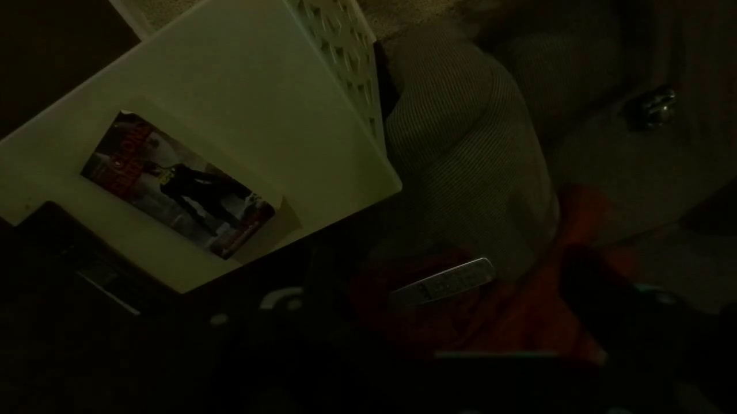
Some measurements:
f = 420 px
The camera sees the red cloth at <536, 313> at a depth of 66 cm.
Between the book at <184, 183> and pixel <292, 75>, the distance is 16 cm.
The remote control at <443, 284> lies at roughly 62 cm from the camera.
From the look of it, pixel <292, 75> is 40 cm from the camera.
In this image, the depth of pixel <600, 243> is roughly 100 cm.
